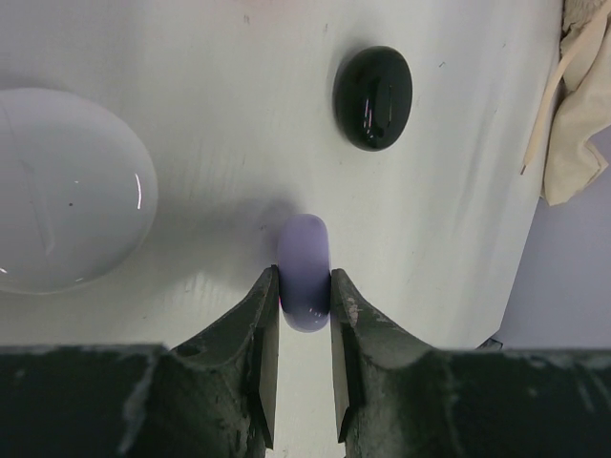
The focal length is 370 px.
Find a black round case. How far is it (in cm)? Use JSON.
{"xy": [372, 98], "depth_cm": 16.9}
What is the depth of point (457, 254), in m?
0.381
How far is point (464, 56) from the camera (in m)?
0.271
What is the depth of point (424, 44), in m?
0.224
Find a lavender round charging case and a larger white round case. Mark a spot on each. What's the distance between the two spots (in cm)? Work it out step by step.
Lavender round charging case: pixel (304, 250), depth ≈ 13.7 cm
Larger white round case: pixel (62, 186), depth ≈ 8.8 cm
Gap across the image ≈ 5.9 cm
Depth gap = 13.7 − 8.8 = 4.9 cm
Total distance = √(gap across the image² + depth gap²) = √(5.9² + 4.9²) = 7.7 cm
